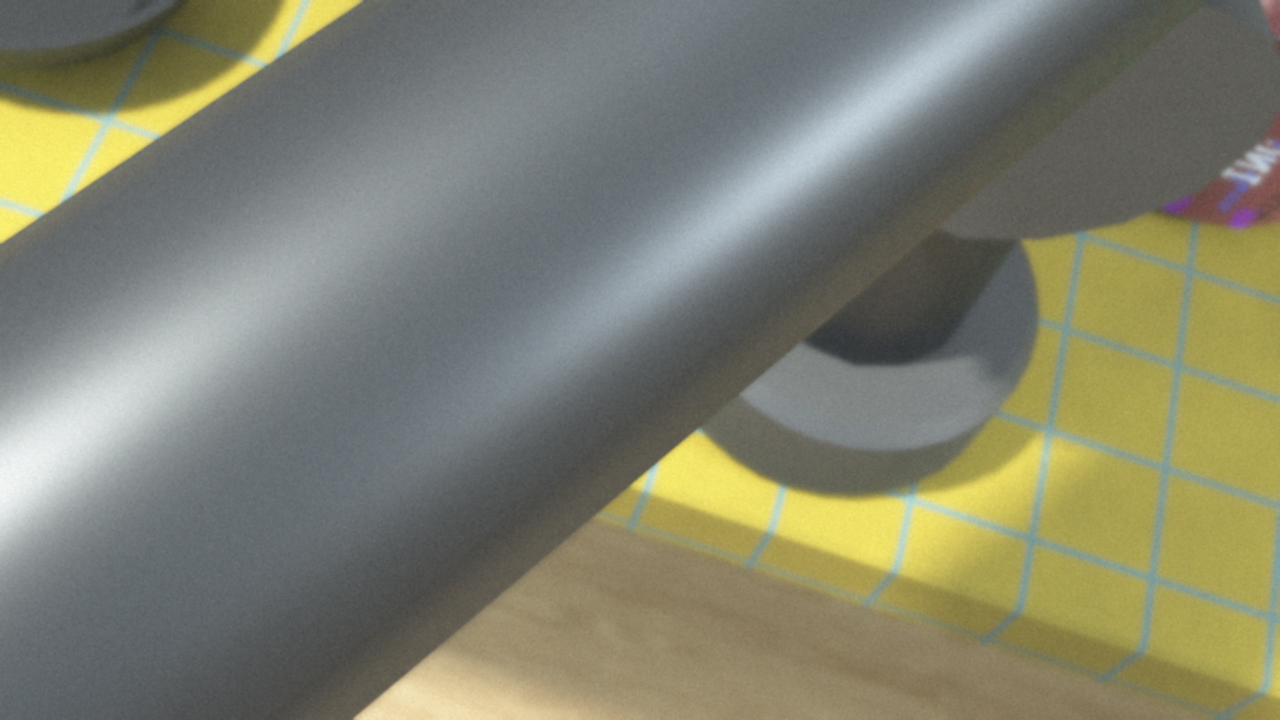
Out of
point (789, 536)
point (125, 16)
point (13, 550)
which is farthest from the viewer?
point (125, 16)

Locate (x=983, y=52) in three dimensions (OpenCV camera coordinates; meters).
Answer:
(0.033, -0.030, 0.160)

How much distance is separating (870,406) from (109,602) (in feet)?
0.90

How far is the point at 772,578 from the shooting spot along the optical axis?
1.07m

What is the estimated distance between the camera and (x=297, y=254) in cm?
13.5

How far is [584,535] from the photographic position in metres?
1.06

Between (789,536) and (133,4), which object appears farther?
(133,4)

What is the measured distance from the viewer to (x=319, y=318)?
0.13 m

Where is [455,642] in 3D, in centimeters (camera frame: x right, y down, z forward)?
(-11.3, 17.3, 101.5)

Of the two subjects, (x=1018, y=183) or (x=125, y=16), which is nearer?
(x=1018, y=183)

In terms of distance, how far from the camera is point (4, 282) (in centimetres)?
13.7

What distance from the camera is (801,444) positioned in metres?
0.39

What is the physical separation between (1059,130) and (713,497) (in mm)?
149

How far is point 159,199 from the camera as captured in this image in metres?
0.14

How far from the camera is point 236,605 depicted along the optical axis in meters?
0.13

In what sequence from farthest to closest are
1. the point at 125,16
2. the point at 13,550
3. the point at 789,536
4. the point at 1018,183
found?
1. the point at 125,16
2. the point at 789,536
3. the point at 1018,183
4. the point at 13,550

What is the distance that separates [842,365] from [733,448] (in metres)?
0.04

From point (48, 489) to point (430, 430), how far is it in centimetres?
3.0

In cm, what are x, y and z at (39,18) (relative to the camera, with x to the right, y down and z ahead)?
(-15.6, -8.9, 43.0)

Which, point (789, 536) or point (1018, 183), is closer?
point (1018, 183)

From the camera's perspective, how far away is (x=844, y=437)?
38.1 cm

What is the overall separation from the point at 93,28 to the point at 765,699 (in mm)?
706

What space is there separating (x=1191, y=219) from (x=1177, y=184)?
0.17m
